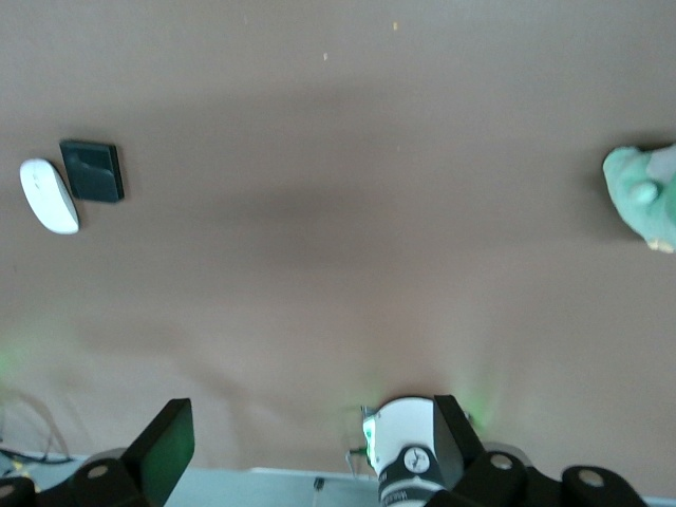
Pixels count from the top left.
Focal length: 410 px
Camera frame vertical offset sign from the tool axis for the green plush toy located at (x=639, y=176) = up
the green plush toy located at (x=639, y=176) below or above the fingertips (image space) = above
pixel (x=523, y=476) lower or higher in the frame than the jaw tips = lower
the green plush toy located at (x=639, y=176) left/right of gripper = right
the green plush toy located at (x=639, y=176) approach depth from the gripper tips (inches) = 10
